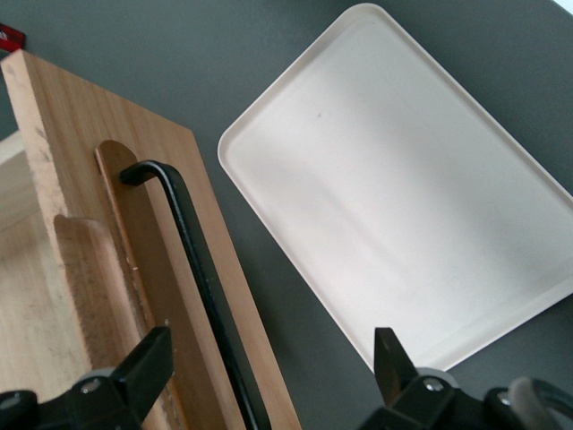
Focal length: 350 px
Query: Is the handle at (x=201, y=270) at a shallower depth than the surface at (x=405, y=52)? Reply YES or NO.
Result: YES
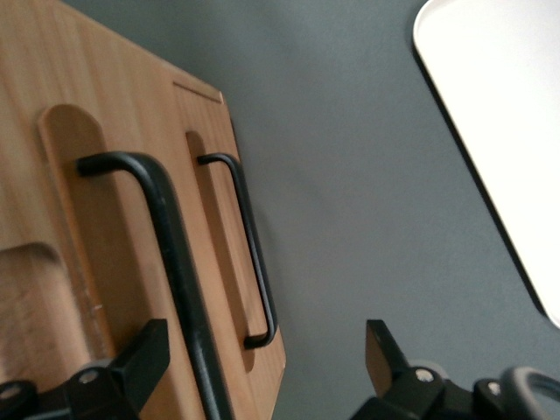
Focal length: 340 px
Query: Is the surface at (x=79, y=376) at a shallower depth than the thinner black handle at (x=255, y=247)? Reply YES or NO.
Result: YES
